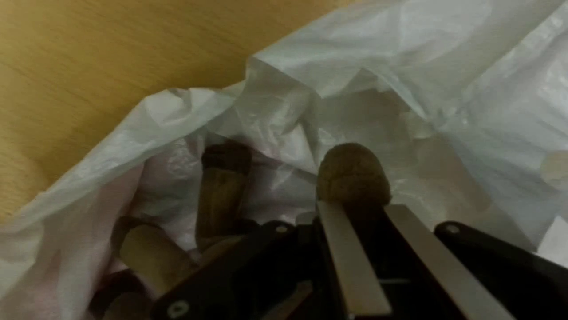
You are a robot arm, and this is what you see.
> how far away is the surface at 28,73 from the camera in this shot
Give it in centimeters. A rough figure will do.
~21cm
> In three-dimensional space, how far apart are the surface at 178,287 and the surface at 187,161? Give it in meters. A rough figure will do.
~0.15m
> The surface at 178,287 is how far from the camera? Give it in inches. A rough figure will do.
~3in
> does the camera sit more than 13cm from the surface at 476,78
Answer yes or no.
yes
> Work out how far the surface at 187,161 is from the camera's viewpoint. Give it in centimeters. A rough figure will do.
~22cm
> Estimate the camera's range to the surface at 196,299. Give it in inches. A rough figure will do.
~3in
